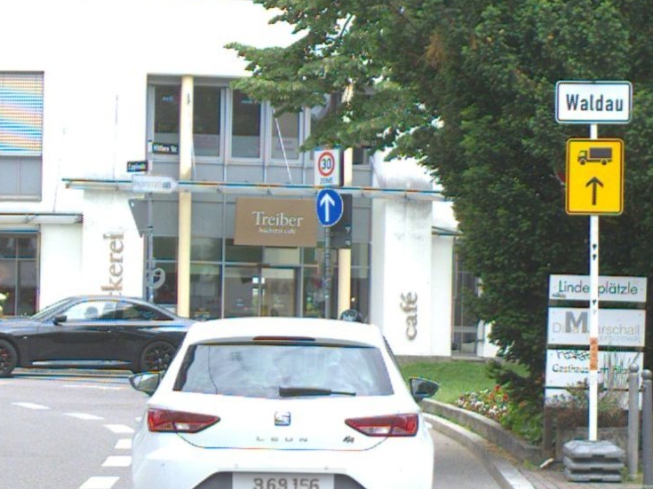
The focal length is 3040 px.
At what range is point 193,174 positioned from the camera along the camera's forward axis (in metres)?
56.6

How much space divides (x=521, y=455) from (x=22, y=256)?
37.7 metres

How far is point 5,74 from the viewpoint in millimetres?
64845

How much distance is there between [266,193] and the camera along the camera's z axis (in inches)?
2489

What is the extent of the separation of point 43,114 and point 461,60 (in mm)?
37629

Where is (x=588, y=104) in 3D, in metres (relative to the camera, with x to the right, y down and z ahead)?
(2.08, -1.11, 24.34)

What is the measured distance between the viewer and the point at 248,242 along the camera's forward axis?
213ft

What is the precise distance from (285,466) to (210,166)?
48.1 m

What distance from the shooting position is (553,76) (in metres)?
26.4

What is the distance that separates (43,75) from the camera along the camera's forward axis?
64.8m

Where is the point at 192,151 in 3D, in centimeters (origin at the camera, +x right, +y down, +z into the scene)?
(-250, -172, 5674)

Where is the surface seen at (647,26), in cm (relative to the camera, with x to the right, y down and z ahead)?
(263, -178, 2520)

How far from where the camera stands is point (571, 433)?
26.0 meters

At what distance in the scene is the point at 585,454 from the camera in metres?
25.3

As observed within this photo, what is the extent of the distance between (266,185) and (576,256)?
3727cm

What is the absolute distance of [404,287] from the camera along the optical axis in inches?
2603
